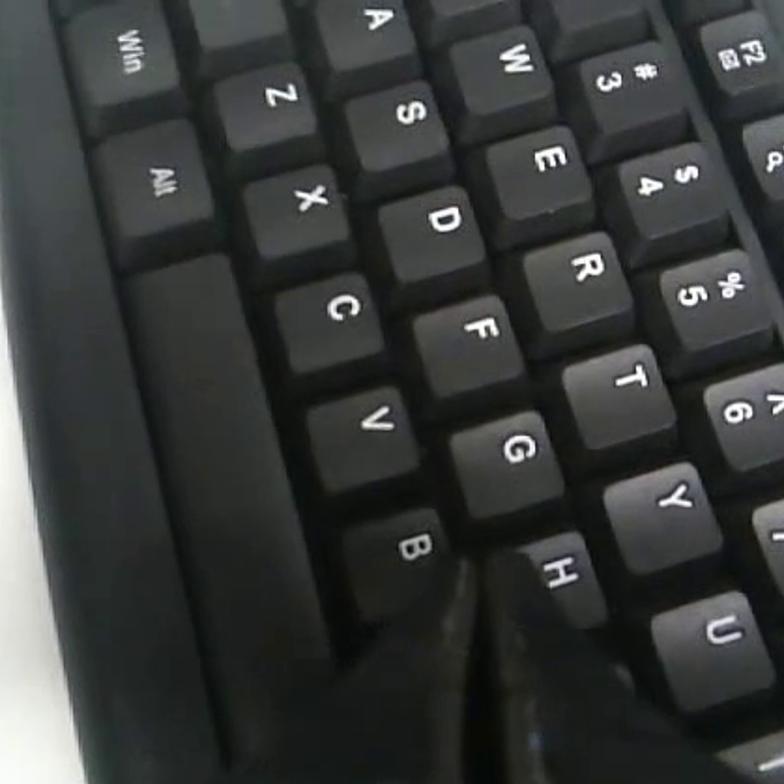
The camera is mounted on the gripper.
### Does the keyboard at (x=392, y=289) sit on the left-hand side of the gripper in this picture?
yep

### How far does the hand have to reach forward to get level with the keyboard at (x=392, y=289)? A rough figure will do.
Close to 0.04 m.

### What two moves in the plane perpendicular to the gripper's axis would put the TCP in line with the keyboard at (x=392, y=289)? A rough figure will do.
It's 0.01 m left and 0.04 m up.

